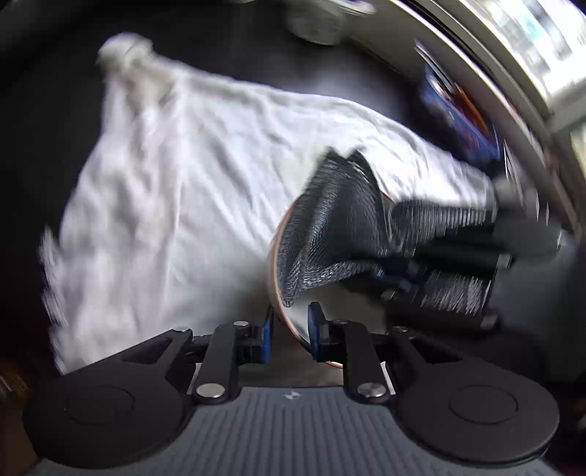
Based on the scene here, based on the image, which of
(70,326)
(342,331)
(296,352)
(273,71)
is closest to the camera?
(342,331)

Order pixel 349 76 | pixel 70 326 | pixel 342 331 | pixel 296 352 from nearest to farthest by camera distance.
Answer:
1. pixel 342 331
2. pixel 70 326
3. pixel 296 352
4. pixel 349 76

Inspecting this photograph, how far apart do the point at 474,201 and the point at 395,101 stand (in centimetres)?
18.1

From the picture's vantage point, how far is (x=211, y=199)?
19.5cm

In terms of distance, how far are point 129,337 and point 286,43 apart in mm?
359

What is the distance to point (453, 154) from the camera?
1.123ft

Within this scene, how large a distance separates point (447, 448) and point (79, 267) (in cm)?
20.9

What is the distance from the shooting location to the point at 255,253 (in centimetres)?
19.9

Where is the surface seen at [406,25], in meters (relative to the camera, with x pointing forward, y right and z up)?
(0.286, 0.176, 0.331)

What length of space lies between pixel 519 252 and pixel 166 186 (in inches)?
9.07

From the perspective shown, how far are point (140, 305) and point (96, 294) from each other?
1.31 inches

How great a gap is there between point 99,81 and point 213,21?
169 mm

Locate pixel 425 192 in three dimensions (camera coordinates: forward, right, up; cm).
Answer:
(29.0, 15.8, 6.0)

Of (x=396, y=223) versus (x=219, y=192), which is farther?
(x=219, y=192)

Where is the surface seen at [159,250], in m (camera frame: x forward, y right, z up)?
(0.169, -0.088, -0.005)

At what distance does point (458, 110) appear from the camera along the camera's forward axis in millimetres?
325

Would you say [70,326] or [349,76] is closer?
[70,326]

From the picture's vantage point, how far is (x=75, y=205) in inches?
5.89

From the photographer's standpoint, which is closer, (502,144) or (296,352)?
(296,352)

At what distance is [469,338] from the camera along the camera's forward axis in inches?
4.06

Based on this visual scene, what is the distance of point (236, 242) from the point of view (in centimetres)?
19.6

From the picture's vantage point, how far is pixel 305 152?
240 mm

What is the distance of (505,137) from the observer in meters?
0.356
